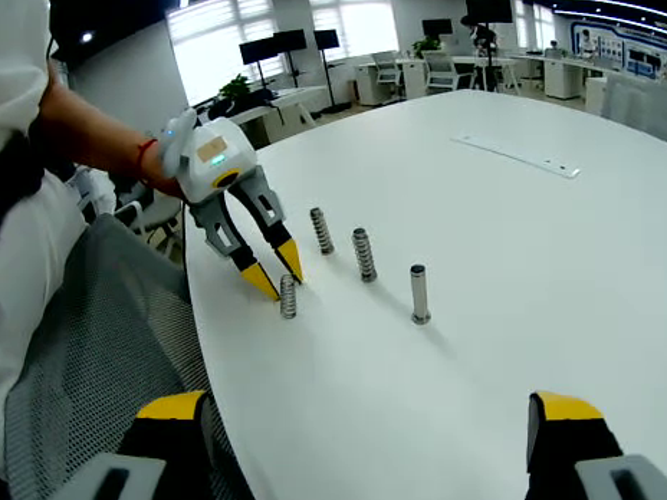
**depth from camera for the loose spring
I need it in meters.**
0.32 m.

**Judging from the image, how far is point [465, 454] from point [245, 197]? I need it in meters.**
0.31 m.

